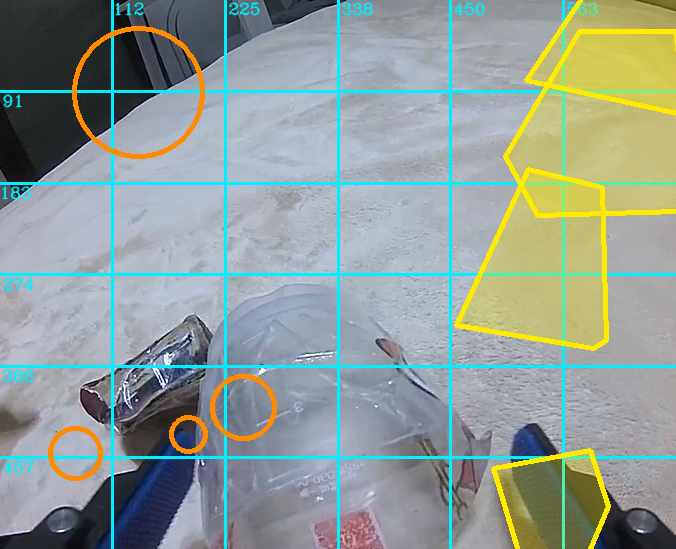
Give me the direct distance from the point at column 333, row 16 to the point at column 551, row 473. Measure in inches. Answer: 38.1 inches.
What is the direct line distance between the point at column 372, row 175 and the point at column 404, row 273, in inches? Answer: 3.4 inches.
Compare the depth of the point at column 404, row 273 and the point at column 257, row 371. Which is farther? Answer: The point at column 404, row 273.
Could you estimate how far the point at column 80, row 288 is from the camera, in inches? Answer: 10.1 inches.
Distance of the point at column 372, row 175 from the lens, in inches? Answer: 10.0 inches.
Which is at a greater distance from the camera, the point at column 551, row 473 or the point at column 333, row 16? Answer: The point at column 333, row 16.
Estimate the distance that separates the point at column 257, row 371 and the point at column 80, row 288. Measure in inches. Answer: 8.6 inches.
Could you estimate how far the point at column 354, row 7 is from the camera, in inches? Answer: 34.8 inches.
